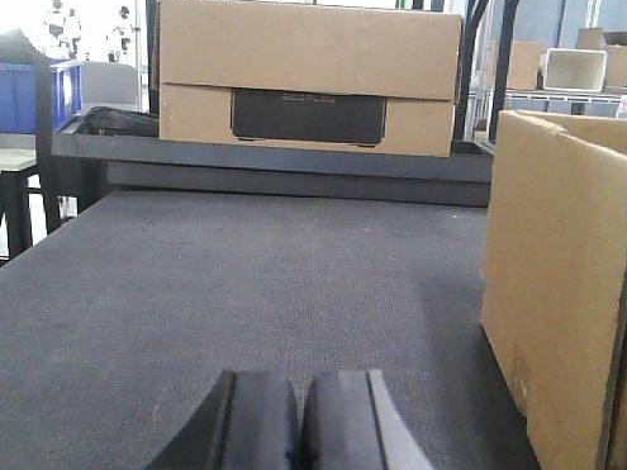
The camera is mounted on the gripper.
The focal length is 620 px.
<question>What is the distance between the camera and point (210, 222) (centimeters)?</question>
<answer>84.8 centimeters, roughly.</answer>
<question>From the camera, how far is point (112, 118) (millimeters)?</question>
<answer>The depth is 1387 millimeters.</answer>
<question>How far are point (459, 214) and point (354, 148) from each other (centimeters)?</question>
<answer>My estimate is 20.0 centimeters.</answer>
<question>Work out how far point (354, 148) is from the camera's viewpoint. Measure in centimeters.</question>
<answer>Approximately 100.5 centimeters.</answer>
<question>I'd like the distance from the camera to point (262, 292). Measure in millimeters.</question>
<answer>612 millimeters or so.</answer>
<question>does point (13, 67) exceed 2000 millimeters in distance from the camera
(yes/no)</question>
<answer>No</answer>
